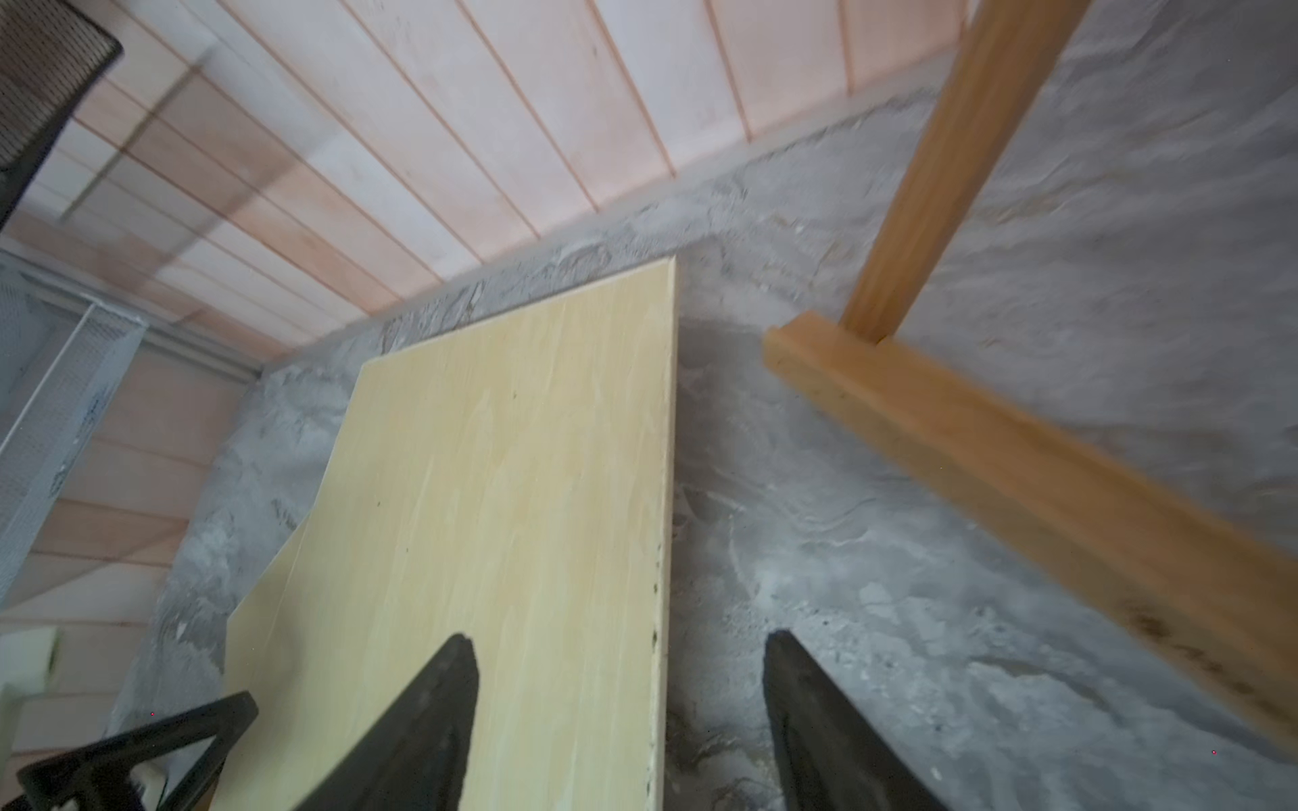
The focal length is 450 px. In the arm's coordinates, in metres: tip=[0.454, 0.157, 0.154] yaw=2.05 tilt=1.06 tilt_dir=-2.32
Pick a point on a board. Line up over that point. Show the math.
Board: at (489, 525)
Going straight down, the gripper lands at: (788, 663)
Offset right in the image ≈ -0.139 m
Offset up in the image ≈ 0.062 m
Image right, in the arm's axes = (cos(yaw), sin(yaw)) = (cos(2.05), sin(2.05)) = (-0.461, 0.887)
Image up, in the arm's axes = (-sin(yaw), cos(yaw)) = (-0.887, -0.461)
Move = offset right * image right + offset up * image up = -0.139 * (-0.461, 0.887) + 0.062 * (-0.887, -0.461) = (0.009, -0.152) m
Target = tip + move = (0.454, 0.157) + (0.009, -0.152) = (0.463, 0.005) m
Distance to move = sqrt(0.009^2 + (-0.152)^2) = 0.152 m
Lined up already (within 0.02 m)? 0.152 >= 0.02, so no
